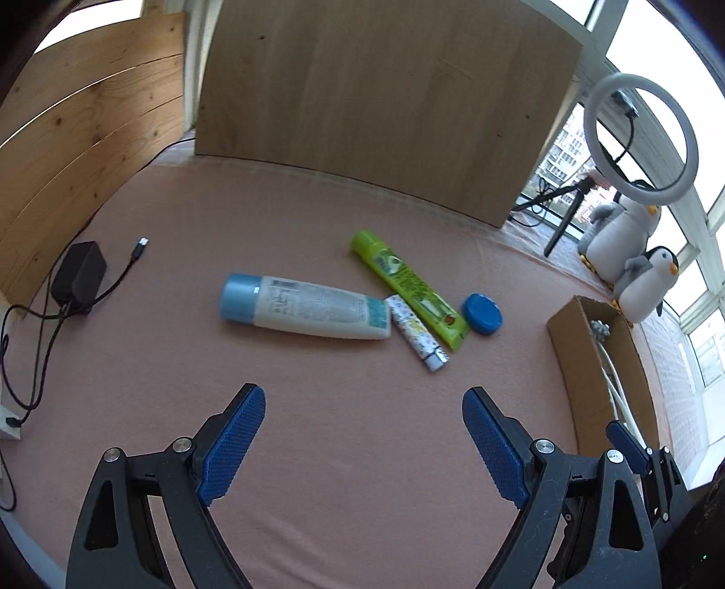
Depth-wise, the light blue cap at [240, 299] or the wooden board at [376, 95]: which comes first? the light blue cap
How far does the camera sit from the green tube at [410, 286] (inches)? 10.9 inches
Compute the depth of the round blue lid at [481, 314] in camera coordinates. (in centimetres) 28.3 centimetres
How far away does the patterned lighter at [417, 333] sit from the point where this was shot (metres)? 0.248 metres
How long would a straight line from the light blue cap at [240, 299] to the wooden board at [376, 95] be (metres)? 0.327 metres
